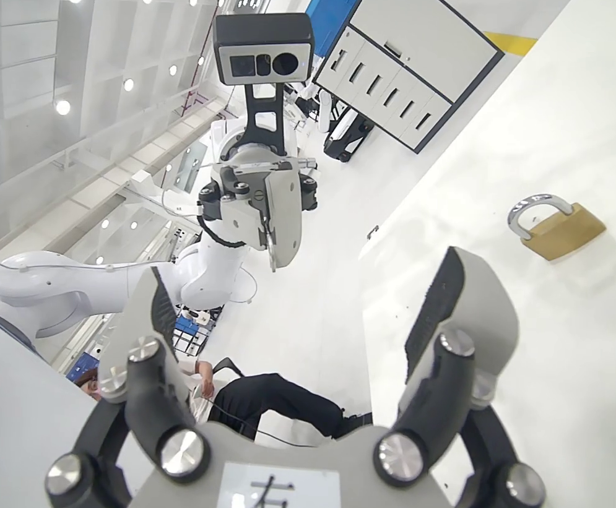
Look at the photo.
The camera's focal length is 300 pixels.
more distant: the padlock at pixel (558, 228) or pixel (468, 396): the padlock at pixel (558, 228)
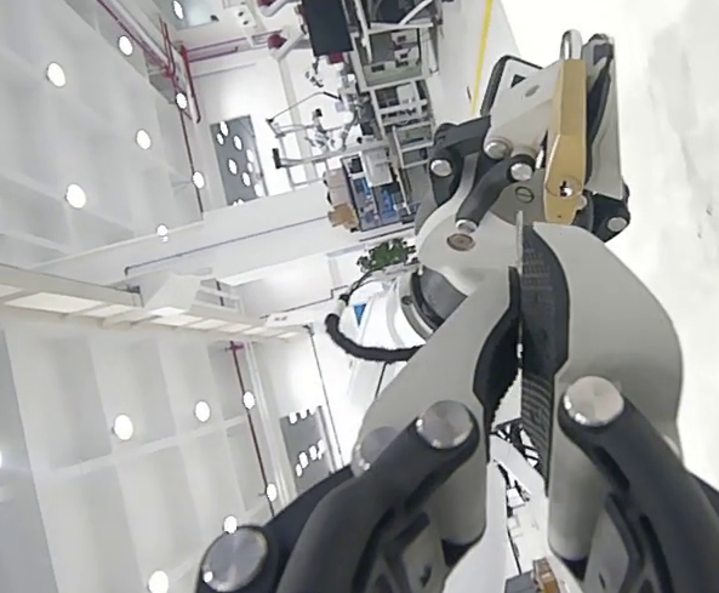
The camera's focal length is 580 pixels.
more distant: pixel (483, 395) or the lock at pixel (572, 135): the lock at pixel (572, 135)
